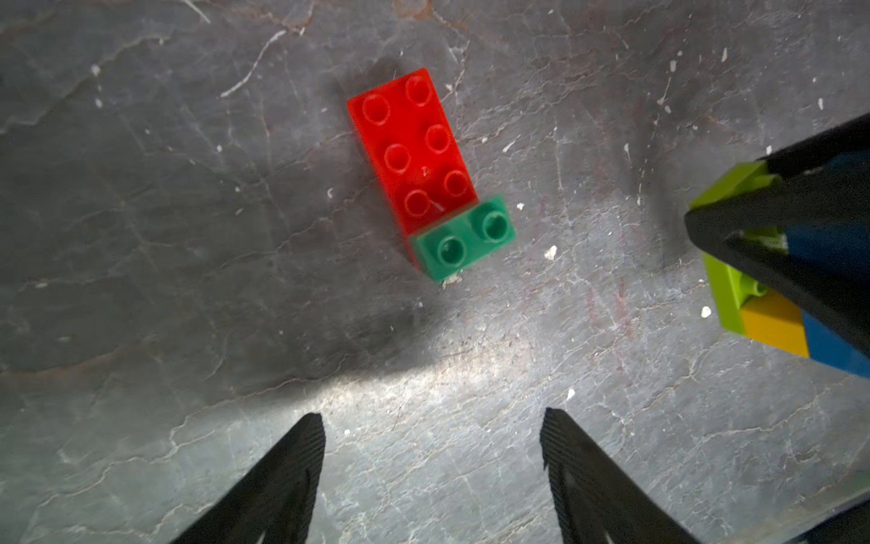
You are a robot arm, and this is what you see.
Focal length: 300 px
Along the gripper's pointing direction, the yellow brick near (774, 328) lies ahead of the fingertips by 34 mm.
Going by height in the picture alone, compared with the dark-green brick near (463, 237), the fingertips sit lower.
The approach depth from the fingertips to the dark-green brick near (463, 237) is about 28 mm.
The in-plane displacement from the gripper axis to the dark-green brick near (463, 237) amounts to 10 mm right and 51 mm up.
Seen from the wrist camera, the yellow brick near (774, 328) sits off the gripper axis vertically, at 12 mm up.
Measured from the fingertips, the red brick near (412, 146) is 92 mm away.
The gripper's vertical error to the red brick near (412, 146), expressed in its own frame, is 73 mm up.
